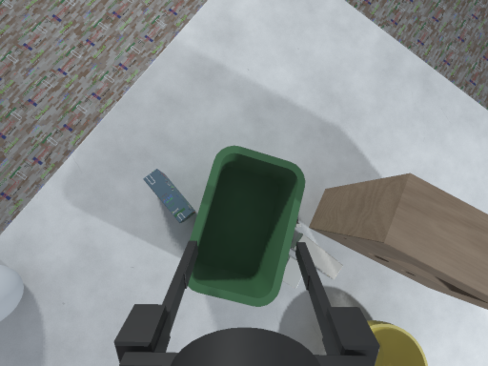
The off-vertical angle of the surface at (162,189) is 90 deg.
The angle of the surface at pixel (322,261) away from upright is 89 deg.
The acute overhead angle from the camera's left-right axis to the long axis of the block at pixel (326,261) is 38 deg.
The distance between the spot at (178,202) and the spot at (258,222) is 10 centimetres.
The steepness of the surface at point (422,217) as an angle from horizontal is 0 deg.
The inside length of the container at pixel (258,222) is 12 centimetres.
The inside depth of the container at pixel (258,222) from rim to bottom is 7 centimetres.
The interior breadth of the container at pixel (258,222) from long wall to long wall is 7 centimetres.
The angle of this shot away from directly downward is 9 deg.
